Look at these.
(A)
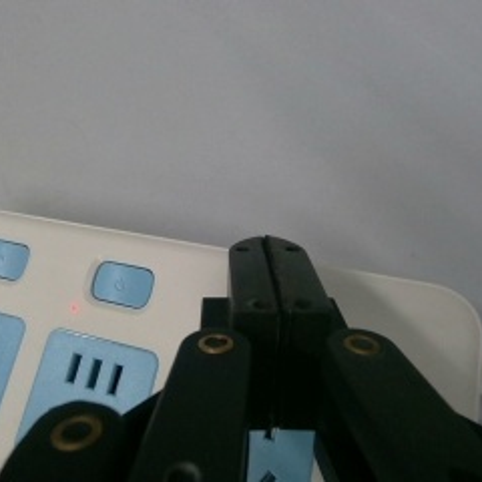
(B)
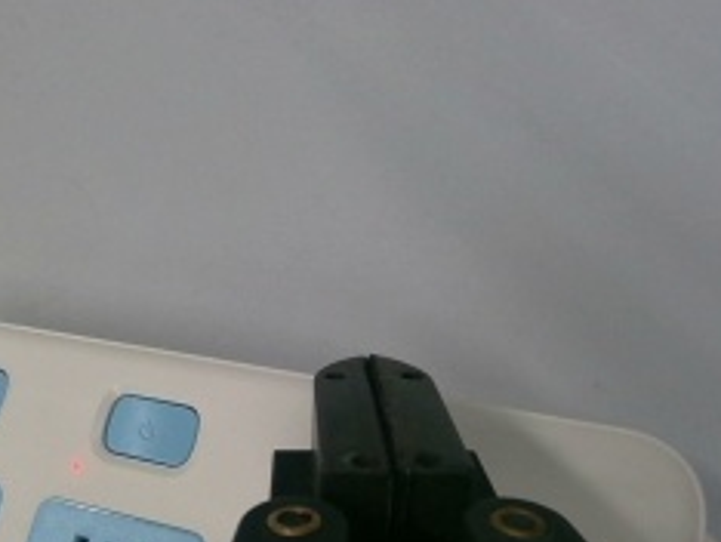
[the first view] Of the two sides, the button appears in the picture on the left.
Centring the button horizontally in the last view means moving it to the right.
